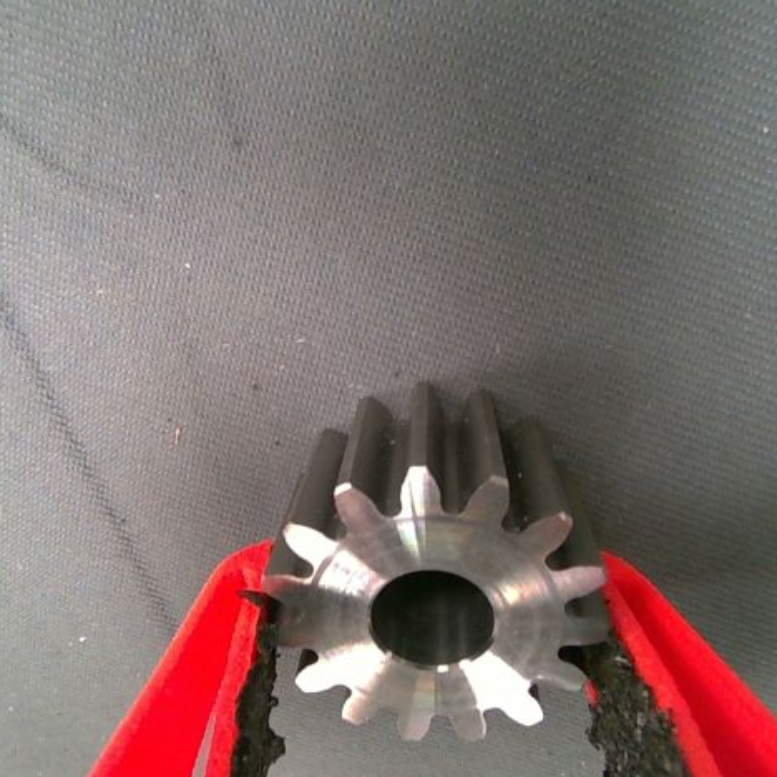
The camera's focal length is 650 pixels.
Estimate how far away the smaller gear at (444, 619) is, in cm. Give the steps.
True size ≈ 4.5 cm
Opposite edges: (386, 411), (478, 738)
Size in the image = √((478 − 386)² + (738 − 411)²) = 340 px
Distance = focal length × true size ÷ size in the image = 650 × 4.5 ÷ 340 = 8.6 cm
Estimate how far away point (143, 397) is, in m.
0.101
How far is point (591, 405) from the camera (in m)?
0.094
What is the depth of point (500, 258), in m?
0.087
